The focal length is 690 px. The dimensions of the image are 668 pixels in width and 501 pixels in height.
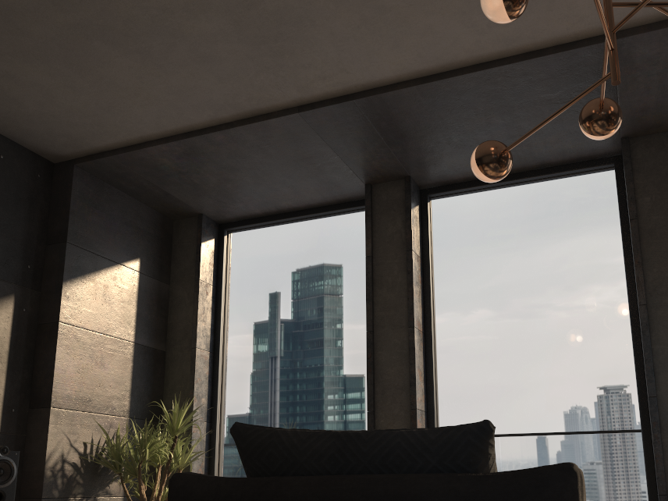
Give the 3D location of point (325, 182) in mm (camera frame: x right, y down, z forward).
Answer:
(-69, -528, 5553)

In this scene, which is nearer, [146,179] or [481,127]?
[481,127]

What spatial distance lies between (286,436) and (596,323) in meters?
4.00

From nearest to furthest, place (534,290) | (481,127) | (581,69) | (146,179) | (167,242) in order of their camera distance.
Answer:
(581,69) → (481,127) → (534,290) → (146,179) → (167,242)

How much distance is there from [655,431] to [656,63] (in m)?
2.20

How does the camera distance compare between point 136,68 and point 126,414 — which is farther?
point 126,414

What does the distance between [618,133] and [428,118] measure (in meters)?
1.34

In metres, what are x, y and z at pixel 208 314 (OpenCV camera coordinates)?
(-1.09, 0.56, 6.00)

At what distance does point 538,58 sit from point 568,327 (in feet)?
6.28

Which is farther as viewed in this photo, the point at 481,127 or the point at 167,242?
the point at 167,242

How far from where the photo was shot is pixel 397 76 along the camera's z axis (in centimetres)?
426

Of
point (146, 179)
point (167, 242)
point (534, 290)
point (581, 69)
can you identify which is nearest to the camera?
point (581, 69)

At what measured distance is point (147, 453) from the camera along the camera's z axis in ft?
15.4

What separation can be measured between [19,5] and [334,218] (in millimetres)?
2909

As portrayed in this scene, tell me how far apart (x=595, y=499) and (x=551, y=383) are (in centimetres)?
83

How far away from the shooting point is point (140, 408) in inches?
217

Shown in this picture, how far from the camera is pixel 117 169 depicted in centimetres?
536

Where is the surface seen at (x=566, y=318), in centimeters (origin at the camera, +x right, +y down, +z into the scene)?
(167, 49, 488)

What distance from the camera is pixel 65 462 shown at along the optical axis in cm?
471

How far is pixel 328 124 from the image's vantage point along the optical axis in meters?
4.70

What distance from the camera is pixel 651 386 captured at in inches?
167

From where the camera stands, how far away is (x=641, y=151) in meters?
4.77

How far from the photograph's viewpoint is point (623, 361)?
463cm
